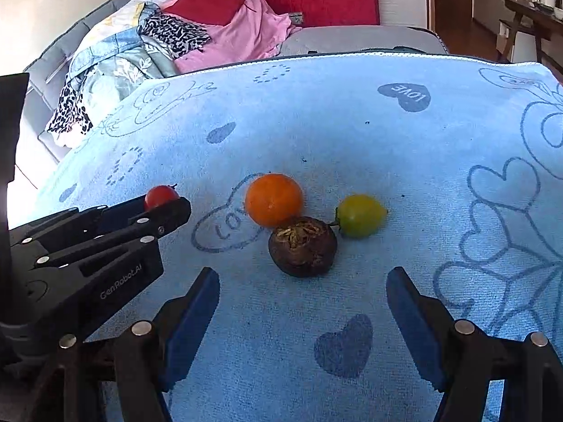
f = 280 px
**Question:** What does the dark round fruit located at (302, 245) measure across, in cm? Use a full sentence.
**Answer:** The width across the dark round fruit located at (302, 245) works out to 4.0 cm.

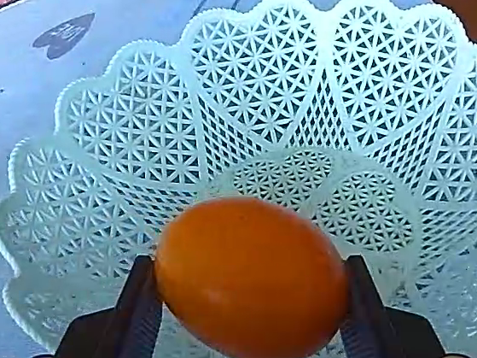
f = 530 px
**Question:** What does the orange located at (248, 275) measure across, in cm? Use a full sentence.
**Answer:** The width across the orange located at (248, 275) works out to 4.3 cm.

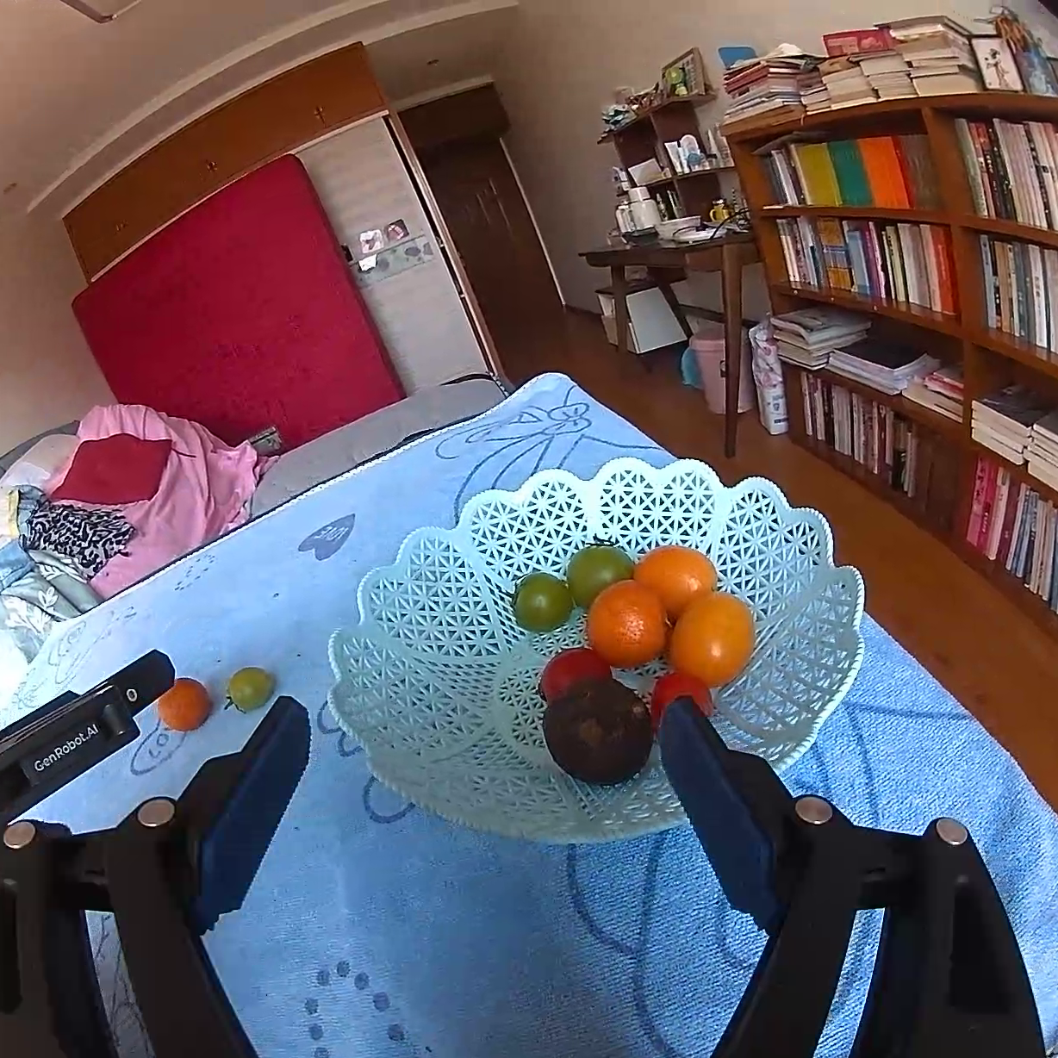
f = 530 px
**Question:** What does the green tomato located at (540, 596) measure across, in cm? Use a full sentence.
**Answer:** The width across the green tomato located at (540, 596) works out to 2.9 cm.

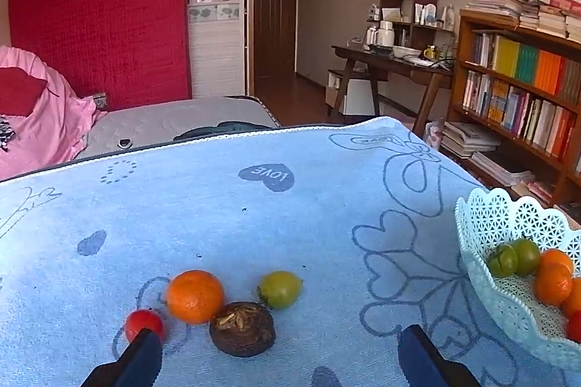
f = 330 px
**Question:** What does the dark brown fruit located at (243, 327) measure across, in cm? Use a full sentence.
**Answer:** The width across the dark brown fruit located at (243, 327) works out to 4.0 cm.

